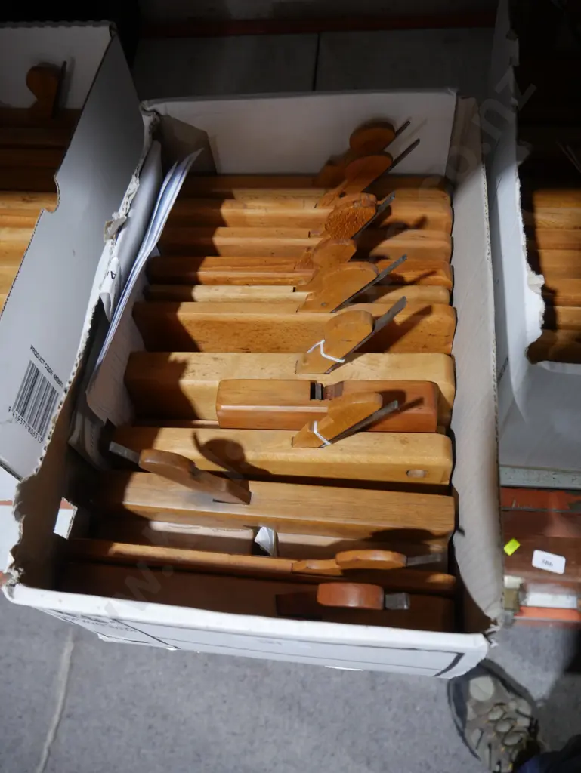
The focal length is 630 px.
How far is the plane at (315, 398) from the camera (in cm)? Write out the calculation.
Edges: (215, 404), (438, 407)
True span ≈ 16.5 cm
Apparent span = √((438 − 215)² + (407 − 404)²) = 223 px
Distance from the camera = focal length × true span / apparent span = 630 × 16.5 / 223 = 46.6 cm
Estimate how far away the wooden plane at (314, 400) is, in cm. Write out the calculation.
Edges: (216, 404), (438, 407)
True span ≈ 16.4 cm
Apparent span = √((438 − 216)² + (407 − 404)²) = 222 px
Distance from the camera = focal length × true span / apparent span = 630 × 16.4 / 222 = 46.5 cm
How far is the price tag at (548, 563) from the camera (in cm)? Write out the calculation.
Edges: (532, 558), (565, 567)
True span ≈ 4.6 cm
Apparent span = √((565 − 532)² + (567 − 558)²) = 34 px
Distance from the camera = focal length × true span / apparent span = 630 × 4.6 / 34 = 85.2 cm
